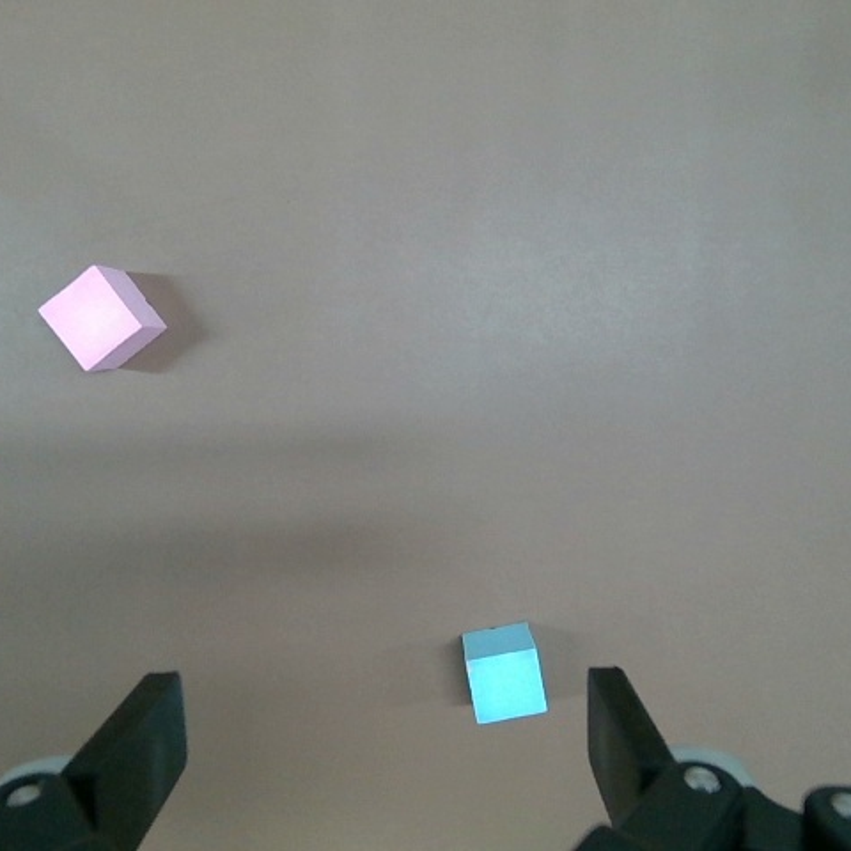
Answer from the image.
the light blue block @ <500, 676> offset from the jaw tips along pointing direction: 15.6 in
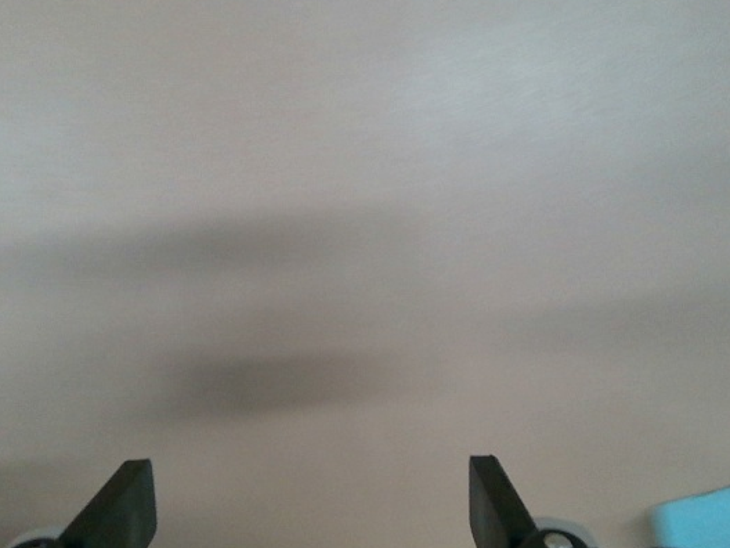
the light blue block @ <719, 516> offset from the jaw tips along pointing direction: 5.8 in
